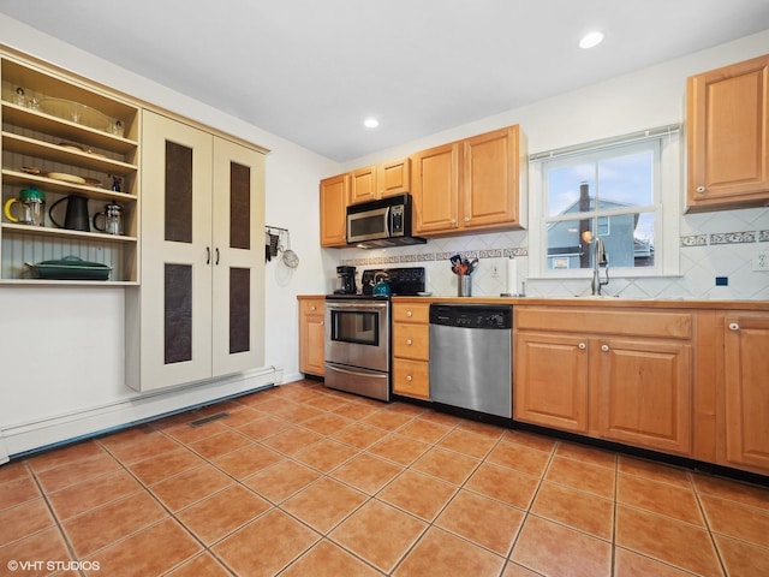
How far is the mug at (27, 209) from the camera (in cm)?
185.4
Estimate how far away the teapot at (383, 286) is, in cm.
317.8
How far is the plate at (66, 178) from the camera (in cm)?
192.3
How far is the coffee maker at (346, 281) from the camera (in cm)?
368.9
